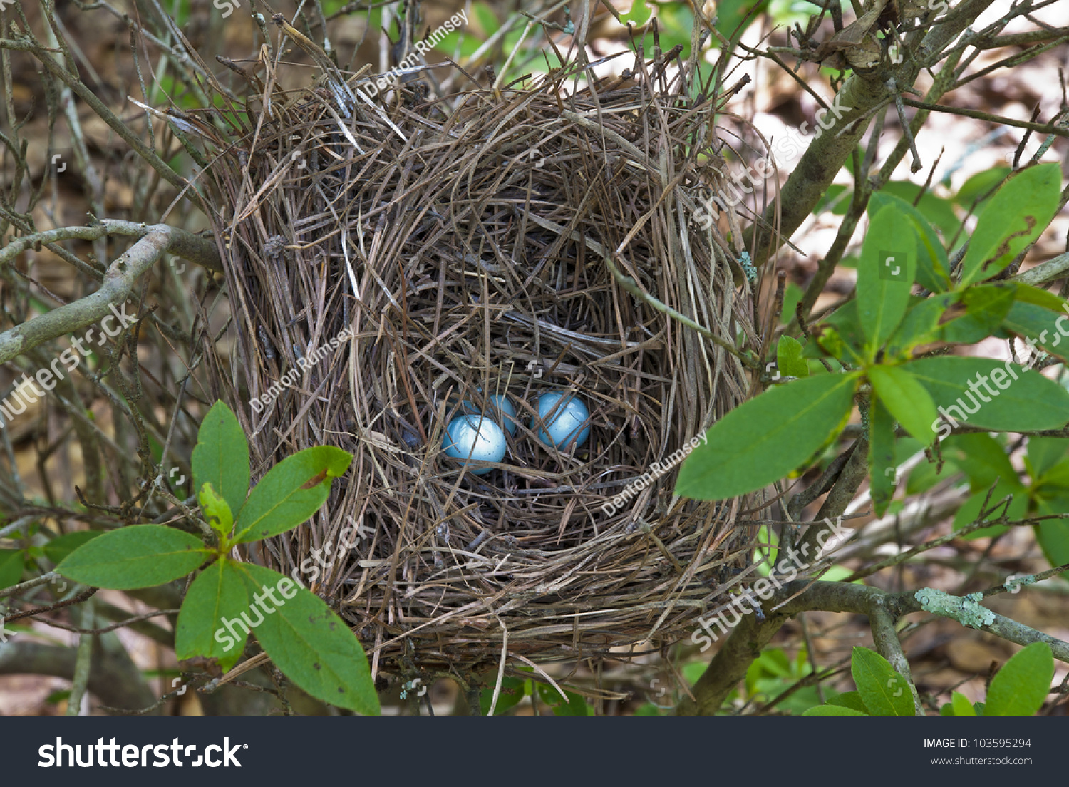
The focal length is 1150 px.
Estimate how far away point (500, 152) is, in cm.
42.5
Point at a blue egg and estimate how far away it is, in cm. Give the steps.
Position in the image: (495, 408)
Opposite edges: (449, 398), (519, 421)
Span in the image = √((519 − 449)² + (421 − 398)²) = 74 px
Actual span ≈ 2.8 cm
Distance = focal length × actual span / span in the image = 1150 × 2.8 / 74 = 43.5 cm
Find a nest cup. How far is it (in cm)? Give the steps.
Position in the image: (474, 327)
Opposite edges: (422, 88), (551, 656)
Span in the image = √((551 − 422)² + (656 − 88)²) = 582 px
Actual span ≈ 21.2 cm
Distance = focal length × actual span / span in the image = 1150 × 21.2 / 582 = 41.9 cm
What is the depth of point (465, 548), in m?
0.409
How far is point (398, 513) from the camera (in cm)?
40.5
